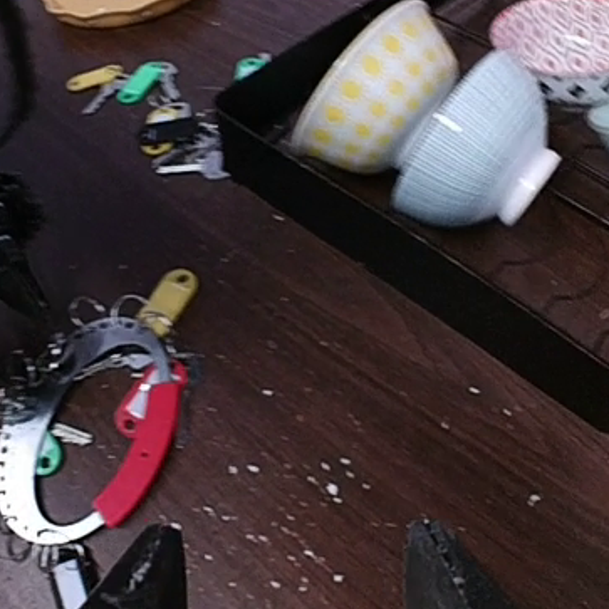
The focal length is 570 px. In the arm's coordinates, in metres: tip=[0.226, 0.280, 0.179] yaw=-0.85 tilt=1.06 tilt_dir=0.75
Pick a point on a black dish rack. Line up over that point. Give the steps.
Black dish rack: at (586, 296)
Spot straight below the gripper: (313, 593)
Error right in the picture: about 0.162 m
Error up in the picture: about 0.144 m
Picture right, in the arm's axes = (cos(yaw), sin(yaw)) = (cos(-0.85), sin(-0.85)) = (0.660, -0.751)
Picture up, in the arm's axes = (-sin(yaw), cos(yaw)) = (0.751, 0.660)
Move = error right * picture right + error up * picture up = 0.162 * (0.660, -0.751) + 0.144 * (0.751, 0.660) = (0.215, -0.027) m
New position = tip + move = (0.226, 0.280) + (0.215, -0.027) = (0.441, 0.253) m
Length of the move = sqrt(0.215^2 + (-0.027)^2) = 0.217 m
Lined up before moving (within 0.02 m)? 0.217 >= 0.02, so no
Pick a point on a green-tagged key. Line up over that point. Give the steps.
Green-tagged key: at (146, 78)
Spot straight below the gripper: (313, 593)
Error right in the picture: about -0.125 m
Error up in the picture: about 0.373 m
Picture right, in the arm's axes = (cos(yaw), sin(yaw)) = (cos(-0.85), sin(-0.85)) = (0.660, -0.751)
Picture up, in the arm's axes = (-sin(yaw), cos(yaw)) = (0.751, 0.660)
Move = error right * picture right + error up * picture up = -0.125 * (0.660, -0.751) + 0.373 * (0.751, 0.660) = (0.198, 0.340) m
New position = tip + move = (0.226, 0.280) + (0.198, 0.340) = (0.424, 0.620) m
Length of the move = sqrt(0.198^2 + 0.340^2) = 0.393 m
Lined up before moving (within 0.02 m)? 0.393 >= 0.02, so no
